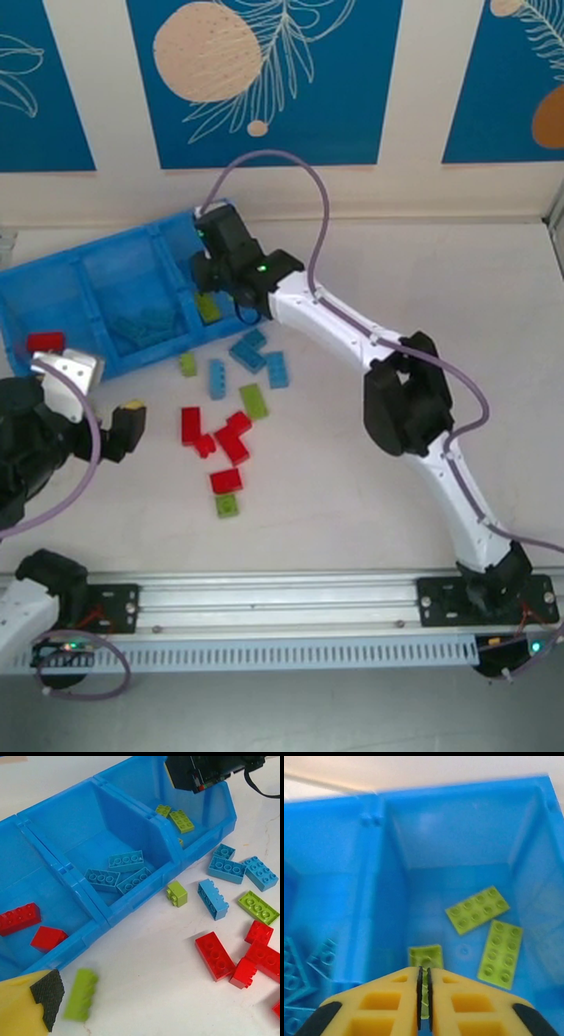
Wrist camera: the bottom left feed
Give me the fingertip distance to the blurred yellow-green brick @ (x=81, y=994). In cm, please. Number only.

26.3

